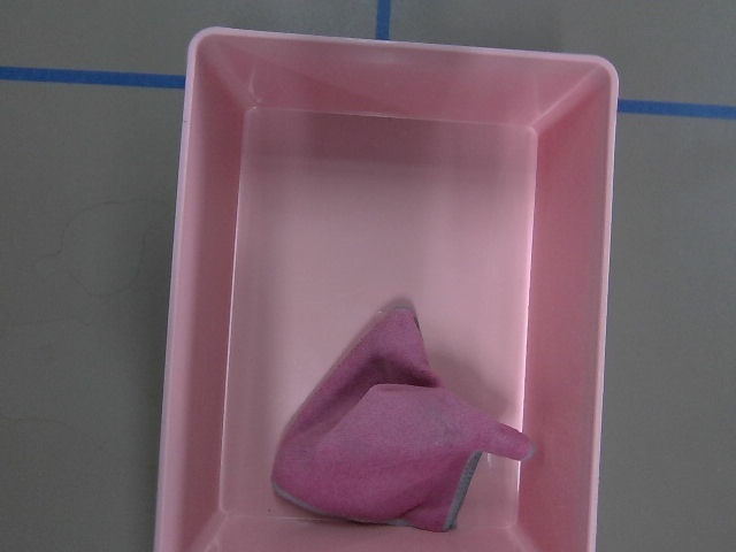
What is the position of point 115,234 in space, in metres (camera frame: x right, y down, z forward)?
(-0.190, -0.030, 0.397)

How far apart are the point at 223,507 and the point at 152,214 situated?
0.736 ft

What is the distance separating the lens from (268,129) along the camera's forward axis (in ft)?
1.312

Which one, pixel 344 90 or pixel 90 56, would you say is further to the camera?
pixel 90 56

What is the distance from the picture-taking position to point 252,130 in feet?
1.311

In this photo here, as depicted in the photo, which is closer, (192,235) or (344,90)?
(192,235)

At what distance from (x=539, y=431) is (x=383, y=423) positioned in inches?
4.54

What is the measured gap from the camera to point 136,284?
397 millimetres

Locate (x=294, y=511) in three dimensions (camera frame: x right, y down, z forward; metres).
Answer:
(-0.055, 0.176, 0.395)

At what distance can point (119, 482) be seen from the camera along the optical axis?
39.4 cm

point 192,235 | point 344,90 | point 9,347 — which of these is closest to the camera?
point 192,235

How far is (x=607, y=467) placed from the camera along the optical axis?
0.403 metres

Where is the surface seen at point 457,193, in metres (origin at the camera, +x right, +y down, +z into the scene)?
(0.066, -0.061, 0.402)

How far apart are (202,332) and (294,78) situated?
17.7 cm

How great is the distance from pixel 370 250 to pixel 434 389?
11.3cm

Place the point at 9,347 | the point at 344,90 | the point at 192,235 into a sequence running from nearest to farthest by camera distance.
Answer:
the point at 192,235
the point at 344,90
the point at 9,347

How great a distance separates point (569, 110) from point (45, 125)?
37.8cm

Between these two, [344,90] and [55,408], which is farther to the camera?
[55,408]

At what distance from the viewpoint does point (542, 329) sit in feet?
1.244

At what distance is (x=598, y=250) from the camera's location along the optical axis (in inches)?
12.16

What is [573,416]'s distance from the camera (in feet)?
1.069

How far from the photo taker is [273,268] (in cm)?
39.8

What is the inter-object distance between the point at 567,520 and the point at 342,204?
0.259m
